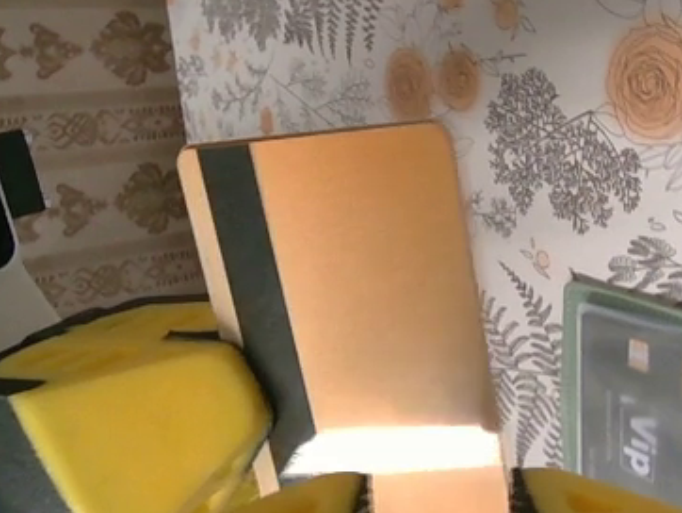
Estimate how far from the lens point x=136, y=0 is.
~70.8 centimetres

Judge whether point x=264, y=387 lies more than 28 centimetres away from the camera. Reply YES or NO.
NO

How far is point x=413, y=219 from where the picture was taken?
~9.7 centimetres

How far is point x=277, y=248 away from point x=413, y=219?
~2.4 centimetres

